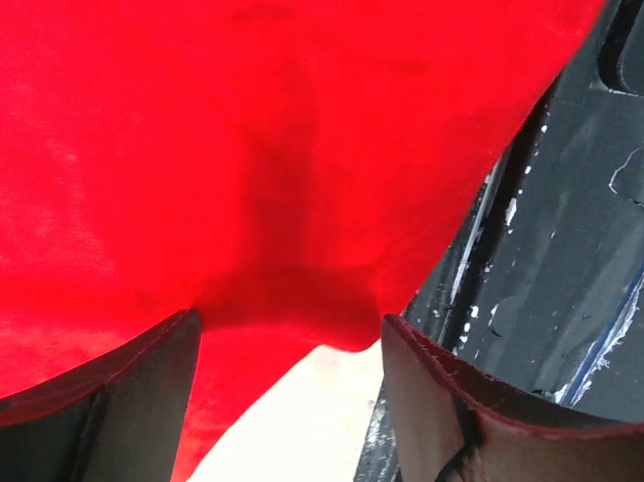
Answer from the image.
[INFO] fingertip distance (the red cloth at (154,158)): 0.068 metres
